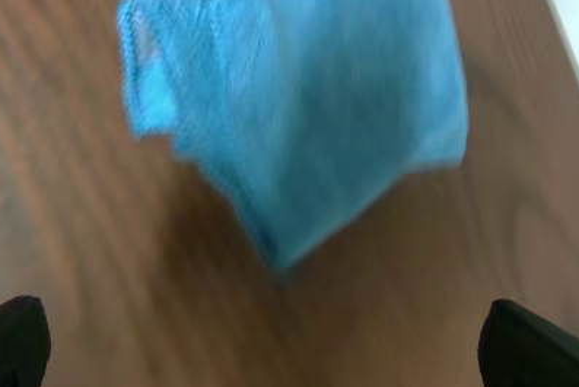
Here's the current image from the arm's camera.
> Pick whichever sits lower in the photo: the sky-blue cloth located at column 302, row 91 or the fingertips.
The fingertips.
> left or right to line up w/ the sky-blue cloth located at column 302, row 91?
Right.
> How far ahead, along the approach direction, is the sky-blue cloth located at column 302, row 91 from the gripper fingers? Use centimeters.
11.2 cm.
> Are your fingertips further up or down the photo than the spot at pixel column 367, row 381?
Up.
